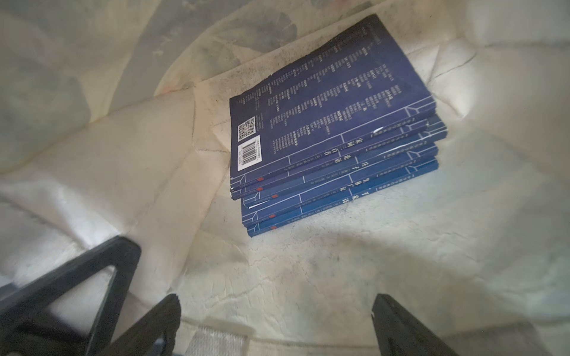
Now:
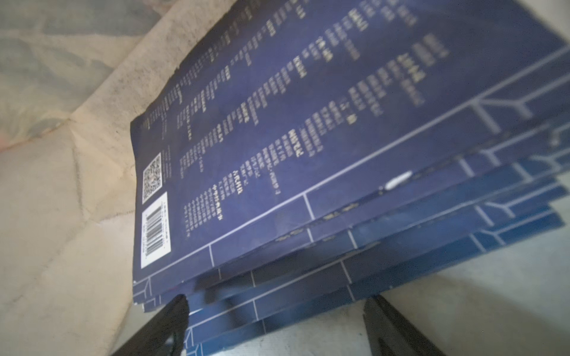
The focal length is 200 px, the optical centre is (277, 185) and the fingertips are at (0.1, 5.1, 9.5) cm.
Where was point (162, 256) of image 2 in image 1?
[255, 163]
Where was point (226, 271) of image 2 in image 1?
[294, 170]
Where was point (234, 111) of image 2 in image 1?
[308, 100]
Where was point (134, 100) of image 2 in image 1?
[238, 84]
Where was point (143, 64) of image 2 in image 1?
[255, 66]
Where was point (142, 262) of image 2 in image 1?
[238, 168]
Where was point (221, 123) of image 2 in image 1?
[300, 105]
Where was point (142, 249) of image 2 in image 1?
[239, 162]
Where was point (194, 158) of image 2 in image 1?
[281, 120]
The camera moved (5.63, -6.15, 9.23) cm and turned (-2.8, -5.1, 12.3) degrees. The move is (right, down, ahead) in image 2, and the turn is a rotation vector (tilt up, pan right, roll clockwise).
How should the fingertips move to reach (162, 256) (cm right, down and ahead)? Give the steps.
In image 1: (255, 163)
Lens distortion: small
With the camera's turn undone = (255, 163) rotated by (2.8, 5.1, -12.3) degrees = (267, 157)
Parallax in x = 267 − 162 = 105 px
Pixels from centre = 267 − 277 = -10 px
Depth = (focal length × move right − pixels from centre × move ahead) ÷ parallax = (200 × 5.63 − (-10) × 9.23) ÷ 105 = (1126 − (-92.3)) ÷ 105 = 1218.3 ÷ 105 = 11.6 cm
Right of the camera ≈ -6.7 cm
Down from the camera ≈ 3.8 cm
From the fingertips = (right, down, depth) − fingertips = (-6.7, 3.8, 11.6) − (0.1, 5.1, 9.5) = (-6.8, -1.3, 2.1) cm
Is that point where the fingertips would close? no
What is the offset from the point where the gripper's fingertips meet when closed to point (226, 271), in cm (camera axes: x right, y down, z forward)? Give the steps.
In image 1: (294, 170)
Lens distortion: small
With the camera's turn undone = (294, 170) rotated by (2.8, 5.1, -12.3) degrees = (307, 155)
Parallax in y = 155 − 271 = -116 px
Pixels from centre = 155 − 185 = -30 px
Depth = (focal length × move down − pixels from centre × move ahead) ÷ parallax = (200 × (-6.15) − (-30) × 9.23) ÷ (-116) = (-1230 − (-276.9)) ÷ (-116) = -953.1 ÷ (-116) = 8.2 cm
Right of the camera ≈ -2.1 cm
Down from the camera ≈ 3.3 cm
From the fingertips = (right, down, depth) − fingertips = (-2.1, 3.3, 8.2) − (0.1, 5.1, 9.5) = (-2.2, -1.8, -1.3) cm
Is that point where the fingertips would close? no
